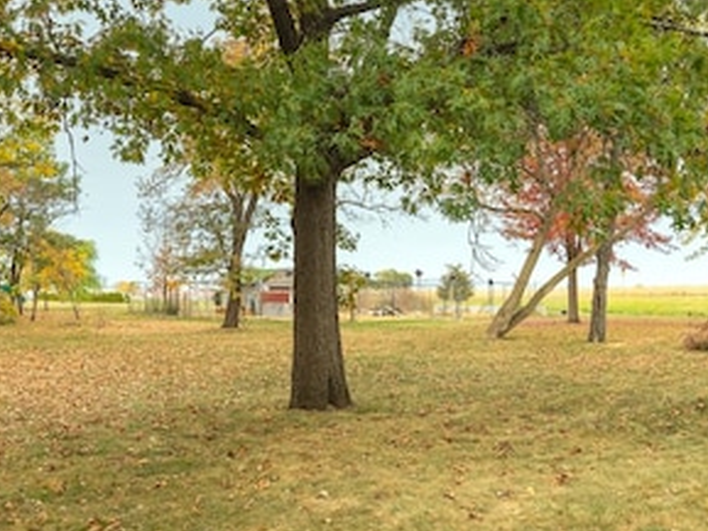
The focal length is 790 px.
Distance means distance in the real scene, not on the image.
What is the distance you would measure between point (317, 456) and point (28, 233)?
26.9 m

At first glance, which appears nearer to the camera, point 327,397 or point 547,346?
point 327,397

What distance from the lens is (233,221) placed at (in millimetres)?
28625

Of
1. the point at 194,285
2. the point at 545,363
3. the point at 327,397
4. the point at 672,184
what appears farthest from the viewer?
the point at 194,285

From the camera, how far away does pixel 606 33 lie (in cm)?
765

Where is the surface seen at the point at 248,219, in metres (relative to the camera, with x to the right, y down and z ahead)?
(-3.56, -1.57, 28.21)

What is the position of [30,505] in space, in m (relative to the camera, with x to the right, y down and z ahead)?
(-2.61, 1.97, 6.70)

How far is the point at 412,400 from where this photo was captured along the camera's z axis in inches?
428

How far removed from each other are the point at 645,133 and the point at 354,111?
255 cm

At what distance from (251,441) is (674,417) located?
4.80 m

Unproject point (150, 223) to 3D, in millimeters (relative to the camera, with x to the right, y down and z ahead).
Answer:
(-9287, -1859, 38175)

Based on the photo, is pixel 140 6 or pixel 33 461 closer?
pixel 33 461

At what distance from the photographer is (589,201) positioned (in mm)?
6697

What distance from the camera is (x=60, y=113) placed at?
30.2 ft

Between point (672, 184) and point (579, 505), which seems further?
point (672, 184)

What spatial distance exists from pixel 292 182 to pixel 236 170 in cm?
86

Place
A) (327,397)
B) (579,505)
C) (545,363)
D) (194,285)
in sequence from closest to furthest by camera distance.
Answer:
(579,505)
(327,397)
(545,363)
(194,285)

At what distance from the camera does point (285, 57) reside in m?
8.40

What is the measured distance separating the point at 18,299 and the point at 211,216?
12.2 metres

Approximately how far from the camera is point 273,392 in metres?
11.8

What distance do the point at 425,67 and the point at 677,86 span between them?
2.50 metres

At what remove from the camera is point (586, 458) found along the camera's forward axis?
7.14 metres

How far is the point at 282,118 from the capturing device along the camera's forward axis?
23.9 feet
